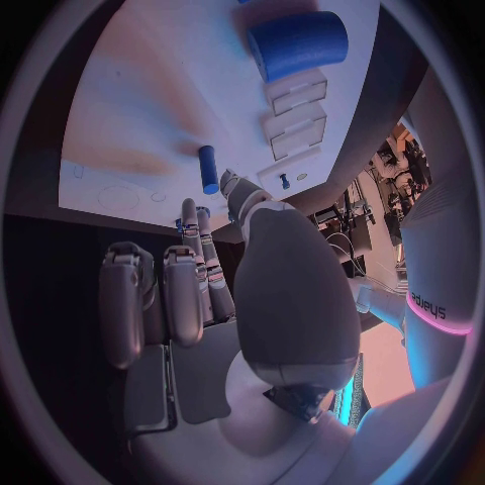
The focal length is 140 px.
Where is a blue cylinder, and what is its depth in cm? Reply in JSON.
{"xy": [206, 154], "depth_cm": 12.6}
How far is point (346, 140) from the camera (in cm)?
17.1
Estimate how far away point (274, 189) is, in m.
0.269
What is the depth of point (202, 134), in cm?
12.0
